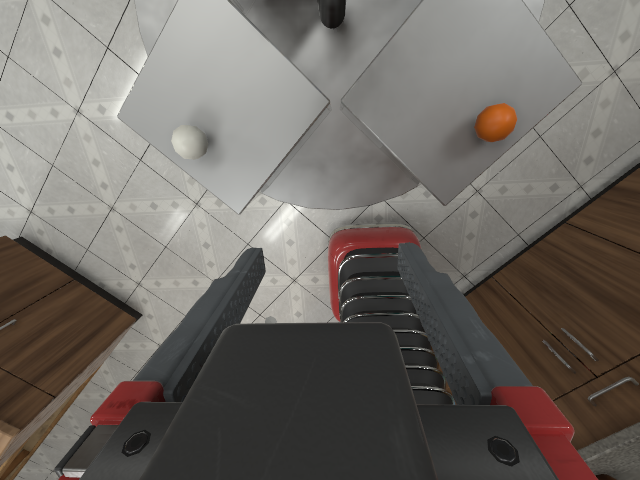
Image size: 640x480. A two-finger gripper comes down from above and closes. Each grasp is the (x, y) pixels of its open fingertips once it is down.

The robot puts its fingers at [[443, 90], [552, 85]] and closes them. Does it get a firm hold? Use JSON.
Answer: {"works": false, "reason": "slips"}

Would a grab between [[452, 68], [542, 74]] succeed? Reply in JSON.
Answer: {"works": false, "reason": "misses"}

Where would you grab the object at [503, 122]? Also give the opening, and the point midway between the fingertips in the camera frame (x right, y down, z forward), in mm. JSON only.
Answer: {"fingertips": [[481, 157], [494, 85]], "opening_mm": 44, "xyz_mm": [113, -78, 185]}

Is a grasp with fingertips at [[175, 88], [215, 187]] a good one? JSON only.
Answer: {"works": true}

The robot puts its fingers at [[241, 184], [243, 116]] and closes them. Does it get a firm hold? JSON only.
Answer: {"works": false, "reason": "misses"}

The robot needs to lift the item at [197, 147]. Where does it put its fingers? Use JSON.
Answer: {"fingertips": [[188, 107], [204, 172]]}

